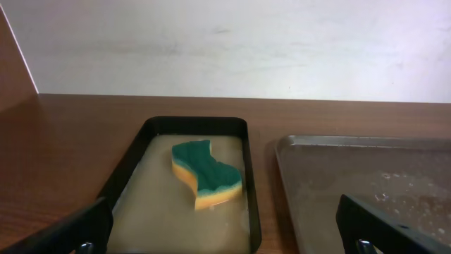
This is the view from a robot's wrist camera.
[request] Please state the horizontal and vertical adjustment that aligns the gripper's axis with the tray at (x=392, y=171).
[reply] 27.1 centimetres to the right / 15.4 centimetres down.
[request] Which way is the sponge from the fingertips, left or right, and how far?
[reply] 2.1 centimetres to the left.
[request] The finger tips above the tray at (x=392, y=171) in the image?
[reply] No.
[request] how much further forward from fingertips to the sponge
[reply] 17.8 centimetres.
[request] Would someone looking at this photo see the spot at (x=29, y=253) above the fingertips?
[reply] No.
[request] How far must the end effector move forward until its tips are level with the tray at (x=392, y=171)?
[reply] 23.1 centimetres.
